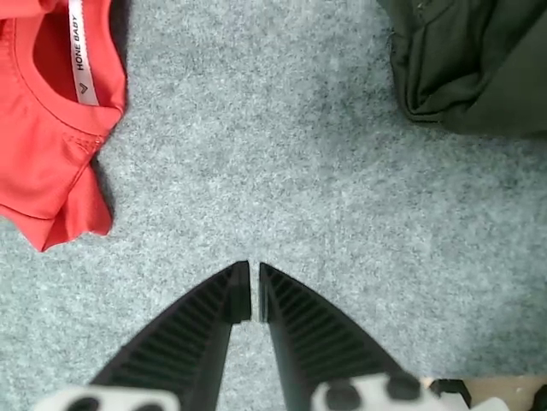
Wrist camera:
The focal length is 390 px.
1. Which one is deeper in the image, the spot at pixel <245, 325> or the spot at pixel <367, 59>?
the spot at pixel <245, 325>
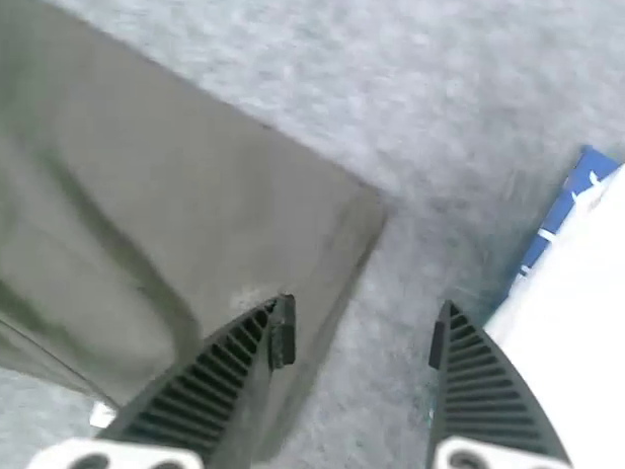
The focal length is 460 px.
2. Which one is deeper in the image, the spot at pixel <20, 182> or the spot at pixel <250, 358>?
the spot at pixel <20, 182>
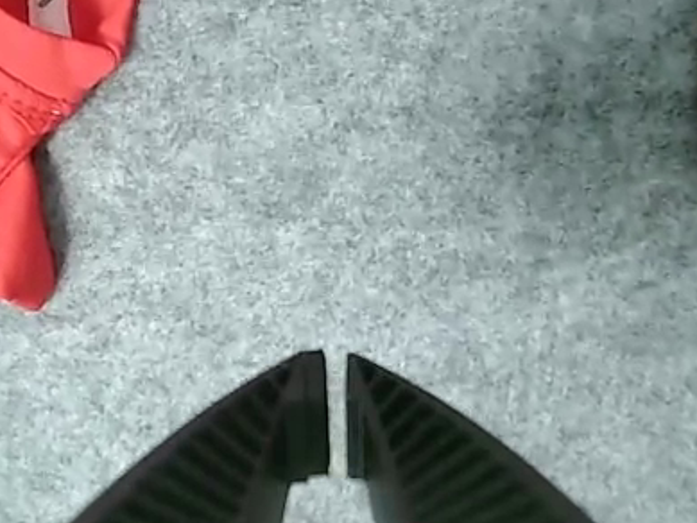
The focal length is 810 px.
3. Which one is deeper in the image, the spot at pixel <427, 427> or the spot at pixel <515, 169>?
the spot at pixel <515, 169>
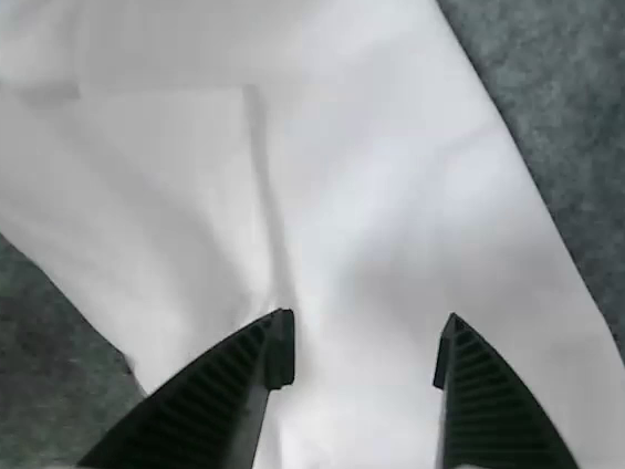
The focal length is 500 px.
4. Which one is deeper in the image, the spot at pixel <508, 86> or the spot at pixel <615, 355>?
the spot at pixel <615, 355>
